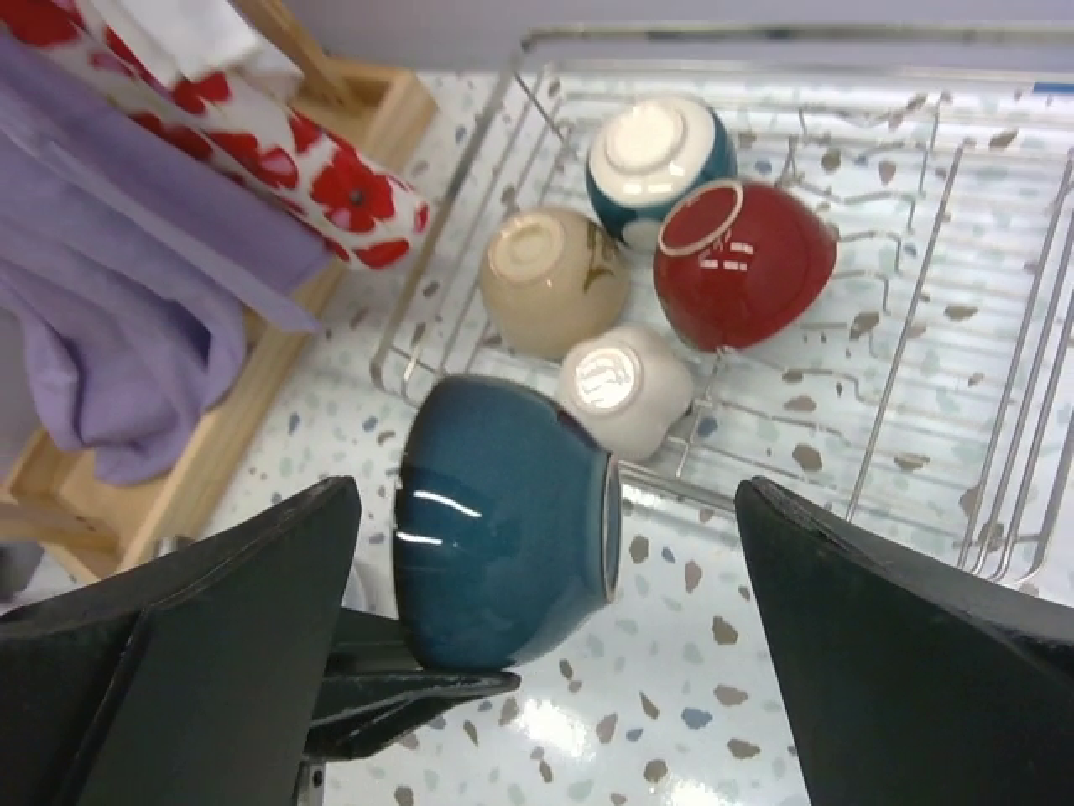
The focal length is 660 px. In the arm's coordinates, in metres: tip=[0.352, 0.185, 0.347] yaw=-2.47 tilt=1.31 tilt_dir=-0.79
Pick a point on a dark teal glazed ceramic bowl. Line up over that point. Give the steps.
Dark teal glazed ceramic bowl: at (509, 496)
Spot straight below the gripper: (740, 628)
Gap right in the image ≈ -0.039 m
Gap up in the image ≈ 0.021 m
Image right, in the arm's axes = (cos(yaw), sin(yaw)) = (cos(-2.47), sin(-2.47)) = (-0.783, -0.622)
Image up, in the arm's axes = (-sin(yaw), cos(yaw)) = (0.622, -0.783)
Move = gap right × image right + gap up × image up = -0.039 × (-0.783, -0.622) + 0.021 × (0.622, -0.783) = (0.044, 0.008) m
Target = tip + move = (0.352, 0.185) + (0.044, 0.008) = (0.396, 0.193) m
Length of the move = √(0.044² + 0.008²) = 0.045 m
Lined up before moving (within 0.02 m)? 0.045 ≥ 0.02, so no
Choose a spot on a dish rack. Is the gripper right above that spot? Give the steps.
Dish rack: at (912, 403)
Spot straight below the gripper: (740, 628)
Gap right in the image ≈ 0.126 m
Gap up in the image ≈ 0.135 m
Image right, in the arm's axes = (cos(yaw), sin(yaw)) = (cos(-2.47), sin(-2.47)) = (-0.783, -0.622)
Image up, in the arm's axes = (-sin(yaw), cos(yaw)) = (0.622, -0.783)
Move = gap right × image right + gap up × image up = 0.126 × (-0.783, -0.622) + 0.135 × (0.622, -0.783) = (-0.015, -0.184) m
Target = tip + move = (0.352, 0.185) + (-0.015, -0.184) = (0.337, 0.001) m
Length of the move = √((-0.015)² + (-0.184)²) = 0.185 m
Lined up (within 0.02 m)? 0.185 ≥ 0.02, so no
